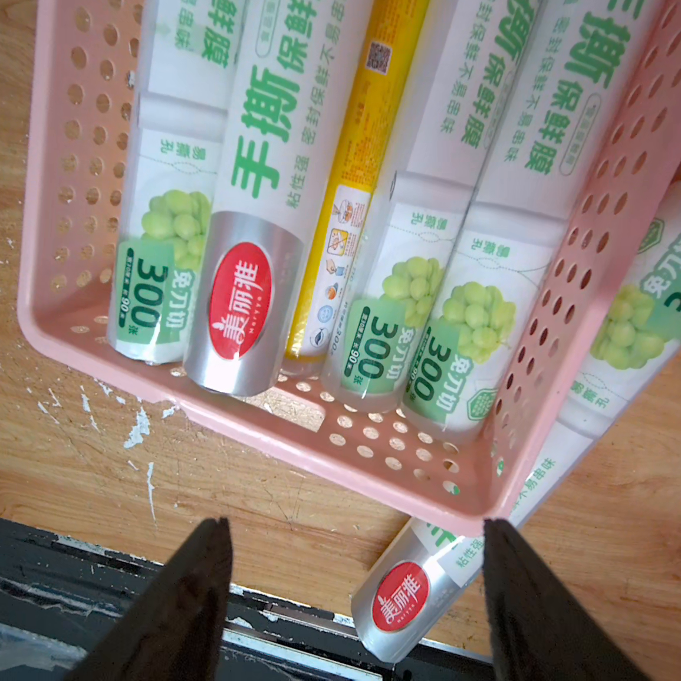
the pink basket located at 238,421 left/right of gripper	left
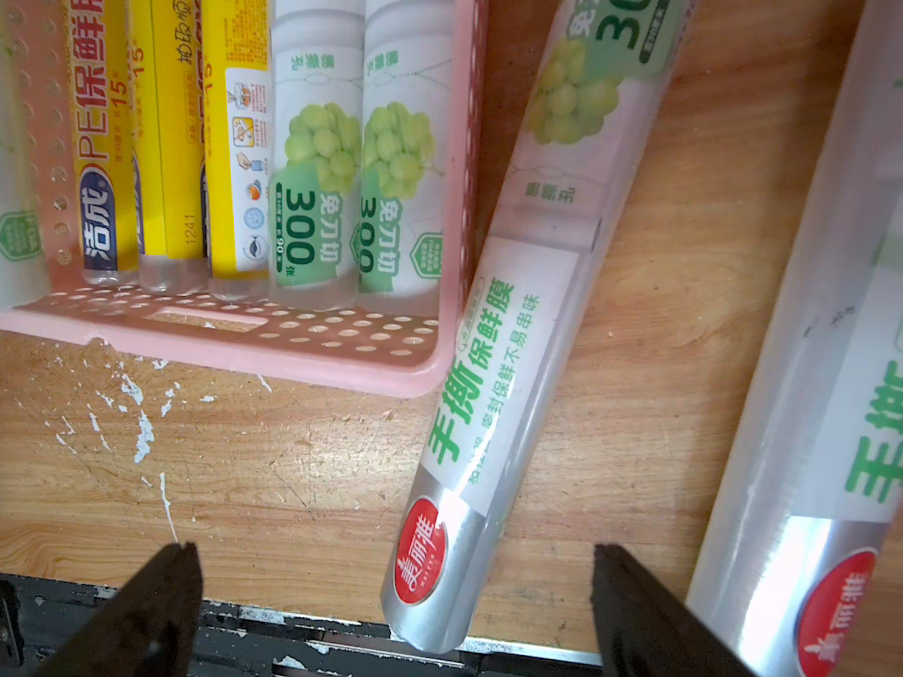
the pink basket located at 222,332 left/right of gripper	left
